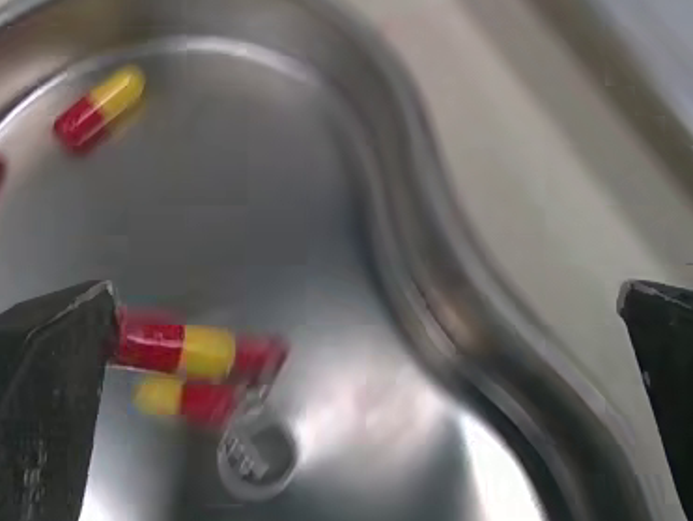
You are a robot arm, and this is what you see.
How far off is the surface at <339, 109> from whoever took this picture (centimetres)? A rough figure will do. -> Depth: 17 centimetres.
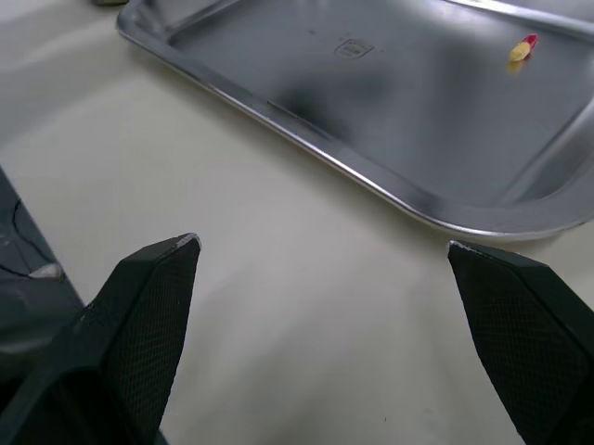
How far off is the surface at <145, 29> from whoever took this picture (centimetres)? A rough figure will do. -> Depth: 25 centimetres.
